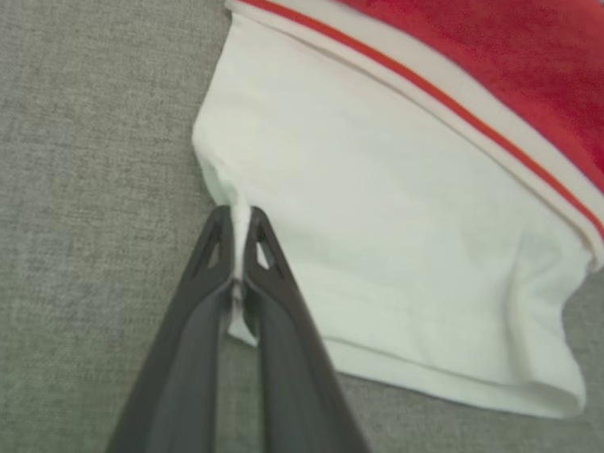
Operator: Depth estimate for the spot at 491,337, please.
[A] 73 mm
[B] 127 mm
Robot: B
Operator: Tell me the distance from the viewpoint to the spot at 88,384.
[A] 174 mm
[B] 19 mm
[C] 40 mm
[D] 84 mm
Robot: D
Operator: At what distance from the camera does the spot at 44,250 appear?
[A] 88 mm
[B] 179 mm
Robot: A
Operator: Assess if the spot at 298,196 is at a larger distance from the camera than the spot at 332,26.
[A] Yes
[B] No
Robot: B
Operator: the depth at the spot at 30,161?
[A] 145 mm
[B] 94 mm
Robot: B
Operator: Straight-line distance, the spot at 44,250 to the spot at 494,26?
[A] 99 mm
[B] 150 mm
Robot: B
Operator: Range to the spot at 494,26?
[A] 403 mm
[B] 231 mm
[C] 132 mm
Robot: C
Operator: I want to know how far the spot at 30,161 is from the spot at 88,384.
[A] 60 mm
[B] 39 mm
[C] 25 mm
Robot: A
